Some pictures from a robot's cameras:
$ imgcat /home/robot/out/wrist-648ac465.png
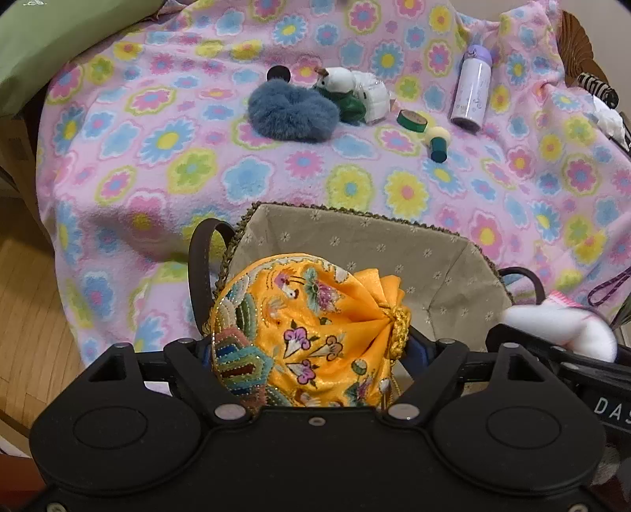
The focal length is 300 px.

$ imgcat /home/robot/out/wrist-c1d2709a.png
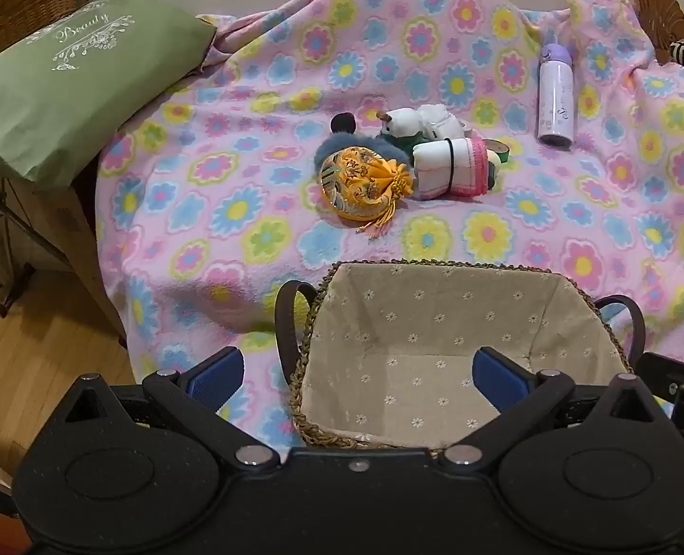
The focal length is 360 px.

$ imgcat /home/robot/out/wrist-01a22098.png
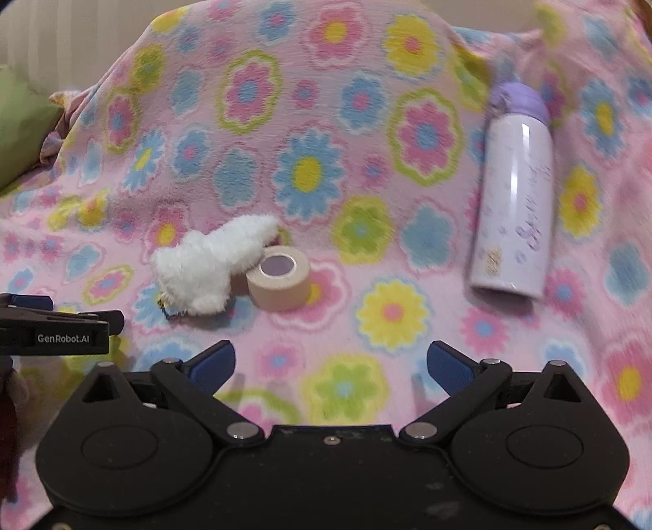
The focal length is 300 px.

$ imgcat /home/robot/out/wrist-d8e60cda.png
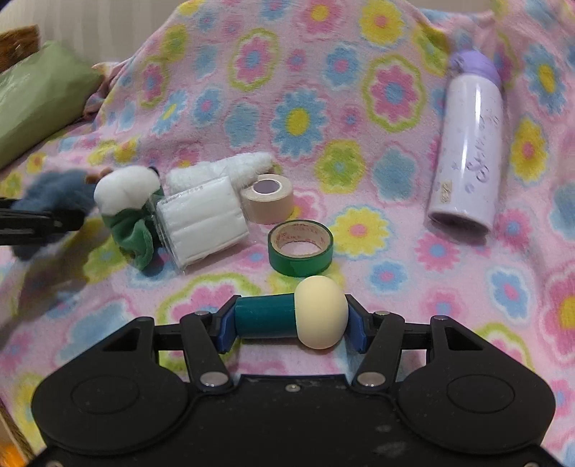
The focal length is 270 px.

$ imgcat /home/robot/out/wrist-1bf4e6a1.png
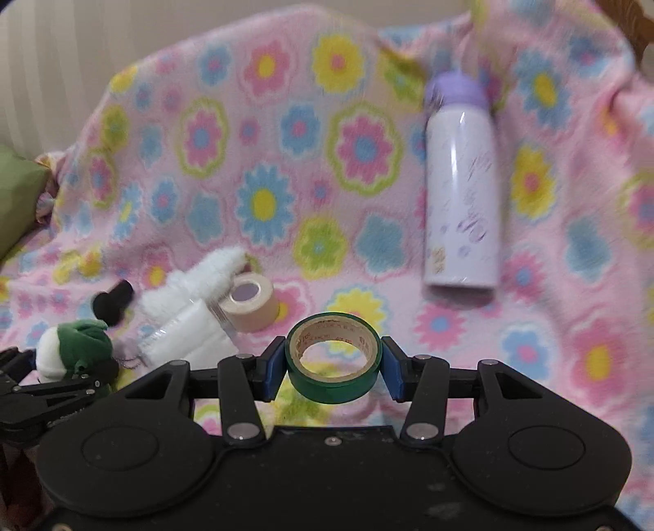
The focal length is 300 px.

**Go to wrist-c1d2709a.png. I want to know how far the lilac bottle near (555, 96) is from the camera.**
17.7 inches

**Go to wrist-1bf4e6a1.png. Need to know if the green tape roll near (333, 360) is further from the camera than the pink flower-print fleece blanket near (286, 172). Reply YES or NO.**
NO

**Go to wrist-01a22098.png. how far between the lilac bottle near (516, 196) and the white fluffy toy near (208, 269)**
8.9 inches

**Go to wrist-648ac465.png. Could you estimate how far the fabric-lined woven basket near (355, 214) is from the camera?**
10.6 inches

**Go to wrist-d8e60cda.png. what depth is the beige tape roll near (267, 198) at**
9.0 inches

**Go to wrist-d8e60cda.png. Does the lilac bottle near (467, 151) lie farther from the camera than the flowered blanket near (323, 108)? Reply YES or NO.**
NO

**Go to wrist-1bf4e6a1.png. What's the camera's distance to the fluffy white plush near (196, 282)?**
9.2 inches

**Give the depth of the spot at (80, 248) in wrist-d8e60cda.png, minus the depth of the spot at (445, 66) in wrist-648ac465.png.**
-9.3 inches

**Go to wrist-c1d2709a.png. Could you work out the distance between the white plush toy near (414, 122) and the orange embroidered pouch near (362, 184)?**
6.0 inches

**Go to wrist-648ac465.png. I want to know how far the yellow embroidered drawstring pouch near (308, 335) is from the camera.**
3.8 inches

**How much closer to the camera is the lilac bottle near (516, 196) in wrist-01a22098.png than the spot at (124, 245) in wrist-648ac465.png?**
2.2 inches

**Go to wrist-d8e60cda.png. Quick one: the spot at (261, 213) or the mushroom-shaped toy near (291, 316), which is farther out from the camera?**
the spot at (261, 213)

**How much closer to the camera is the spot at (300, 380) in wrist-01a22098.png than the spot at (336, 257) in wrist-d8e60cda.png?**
1.1 inches

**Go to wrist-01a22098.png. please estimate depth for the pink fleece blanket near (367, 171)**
9.6 inches

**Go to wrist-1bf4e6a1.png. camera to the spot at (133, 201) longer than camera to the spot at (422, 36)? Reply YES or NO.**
YES

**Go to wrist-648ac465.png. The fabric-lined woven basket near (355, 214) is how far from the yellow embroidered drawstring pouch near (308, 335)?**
7.5 inches

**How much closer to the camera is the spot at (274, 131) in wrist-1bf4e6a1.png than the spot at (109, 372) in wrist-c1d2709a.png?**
24.2 inches

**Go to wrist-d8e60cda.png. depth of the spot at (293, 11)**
9.0 inches

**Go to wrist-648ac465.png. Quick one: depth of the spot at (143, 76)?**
13.1 inches

